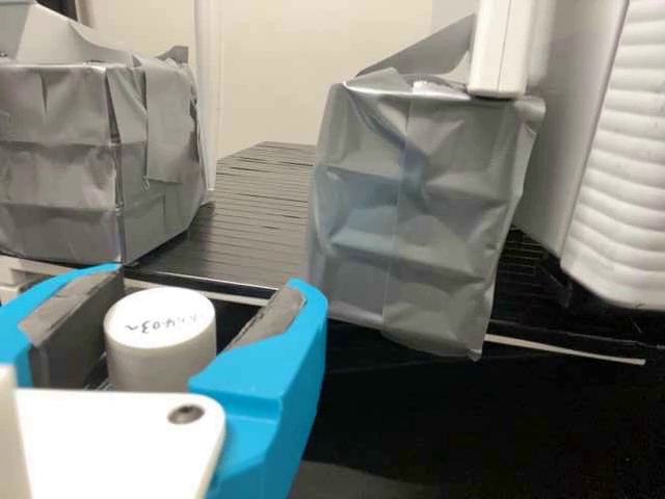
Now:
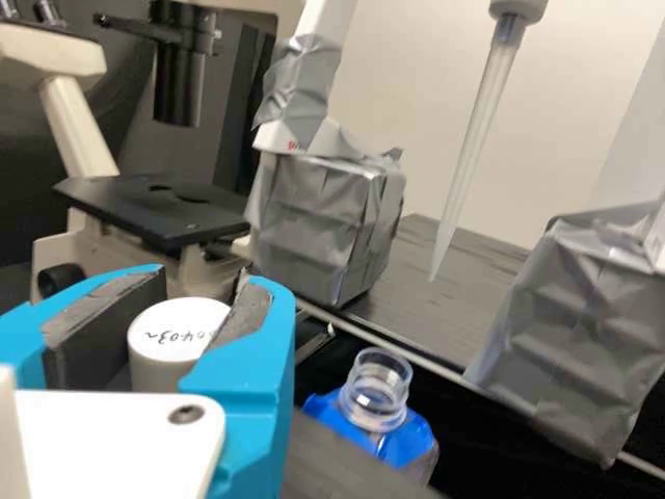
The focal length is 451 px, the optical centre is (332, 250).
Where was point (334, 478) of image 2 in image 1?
out of view
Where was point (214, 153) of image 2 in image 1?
hidden
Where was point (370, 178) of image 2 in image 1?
[103, 70]
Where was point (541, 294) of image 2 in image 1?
[348, 170]
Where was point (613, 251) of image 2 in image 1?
[416, 86]
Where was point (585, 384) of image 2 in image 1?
[427, 269]
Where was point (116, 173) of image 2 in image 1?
out of view
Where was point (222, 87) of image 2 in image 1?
out of view
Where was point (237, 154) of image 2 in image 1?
hidden
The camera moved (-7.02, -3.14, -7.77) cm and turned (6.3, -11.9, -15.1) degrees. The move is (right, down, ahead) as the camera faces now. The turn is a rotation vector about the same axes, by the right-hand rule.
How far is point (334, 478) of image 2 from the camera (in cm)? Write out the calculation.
Same point in image 1: out of view, so can't triangulate
Estimated depth ≈ 21.2 cm
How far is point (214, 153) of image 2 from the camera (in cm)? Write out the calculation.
Same point in image 1: hidden, so can't triangulate
Estimated depth ≈ 118.0 cm
